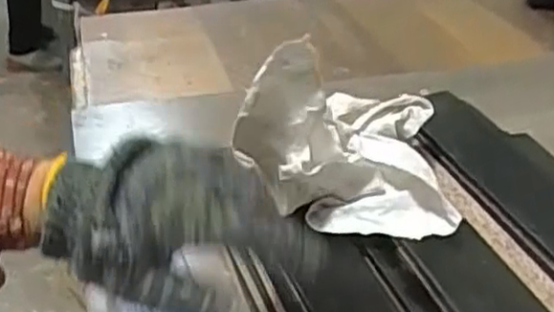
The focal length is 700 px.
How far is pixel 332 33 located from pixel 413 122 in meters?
0.570

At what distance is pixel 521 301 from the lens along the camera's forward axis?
422mm

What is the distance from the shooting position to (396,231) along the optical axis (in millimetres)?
487

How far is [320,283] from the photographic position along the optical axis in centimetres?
47.9

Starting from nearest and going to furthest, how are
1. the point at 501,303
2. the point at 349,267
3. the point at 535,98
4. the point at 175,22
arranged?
1. the point at 501,303
2. the point at 349,267
3. the point at 535,98
4. the point at 175,22

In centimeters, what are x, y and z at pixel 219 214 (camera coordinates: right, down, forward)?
(-3.0, 3.0, 36.2)

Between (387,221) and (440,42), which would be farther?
(440,42)

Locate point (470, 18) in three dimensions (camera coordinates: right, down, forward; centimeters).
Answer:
(30.4, -21.6, 111.1)

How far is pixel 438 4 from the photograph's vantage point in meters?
1.092

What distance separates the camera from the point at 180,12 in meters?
1.034

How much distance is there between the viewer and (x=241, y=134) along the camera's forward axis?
49.5cm

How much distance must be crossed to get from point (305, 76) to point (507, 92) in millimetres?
446

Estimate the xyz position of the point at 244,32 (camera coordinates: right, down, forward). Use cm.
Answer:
(-5.0, -18.9, 107.4)

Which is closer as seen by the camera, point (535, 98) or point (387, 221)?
point (387, 221)

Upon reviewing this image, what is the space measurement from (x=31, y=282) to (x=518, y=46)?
4.395 feet

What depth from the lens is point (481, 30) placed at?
112.0 centimetres

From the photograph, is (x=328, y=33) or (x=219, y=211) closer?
(x=219, y=211)

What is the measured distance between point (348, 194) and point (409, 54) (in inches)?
26.62

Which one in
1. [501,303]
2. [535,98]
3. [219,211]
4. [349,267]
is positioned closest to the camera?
[219,211]

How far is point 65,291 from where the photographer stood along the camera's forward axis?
1789 mm

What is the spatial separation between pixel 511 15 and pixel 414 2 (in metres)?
0.160

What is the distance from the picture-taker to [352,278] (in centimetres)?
47.7

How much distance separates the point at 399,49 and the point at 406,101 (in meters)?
0.617
